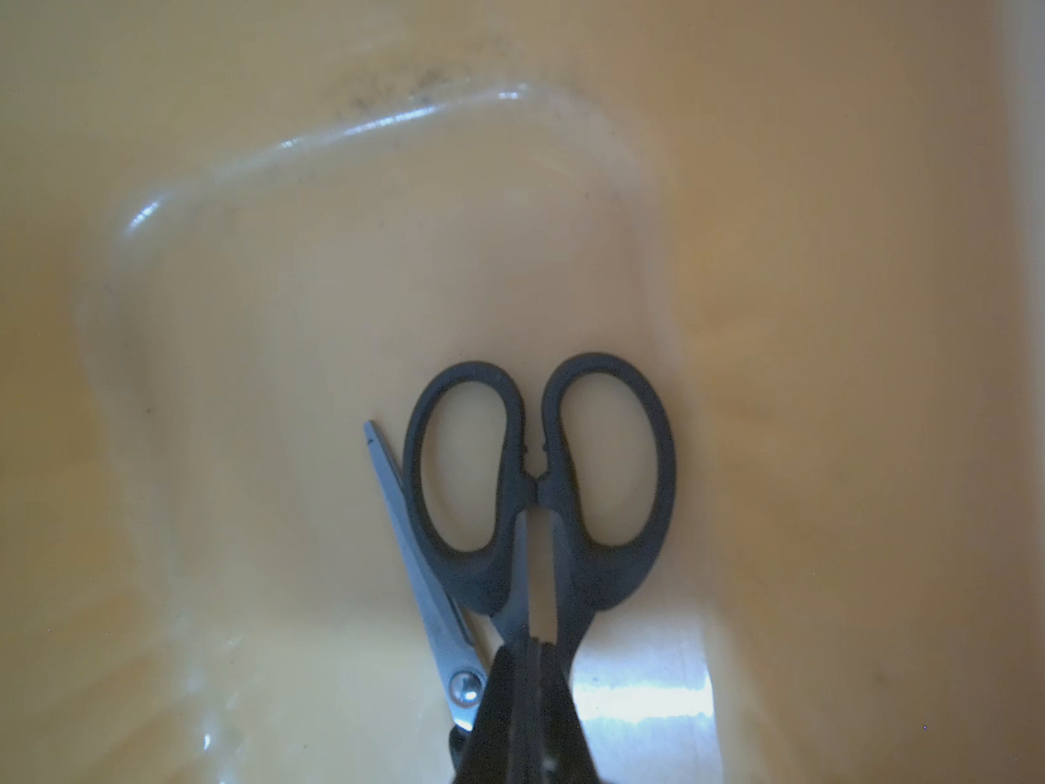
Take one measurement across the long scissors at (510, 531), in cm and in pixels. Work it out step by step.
Real size ~ 6.5 cm
Edge pixels: (406, 564), (675, 480)
Size in the image = sqrt((675 - 406)**2 + (564 - 480)**2) = 282 px
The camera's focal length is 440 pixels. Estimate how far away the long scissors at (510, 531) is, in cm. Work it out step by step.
Depth = focal length * real size / size in the image = 440 * 6.5 / 282 = 10.1 cm
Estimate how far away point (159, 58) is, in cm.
8.6
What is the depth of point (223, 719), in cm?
11.6
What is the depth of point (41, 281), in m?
0.098
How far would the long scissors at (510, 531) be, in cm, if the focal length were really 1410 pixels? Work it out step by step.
Depth = focal length * real size / size in the image = 1410 * 6.5 / 282 = 32.5 cm
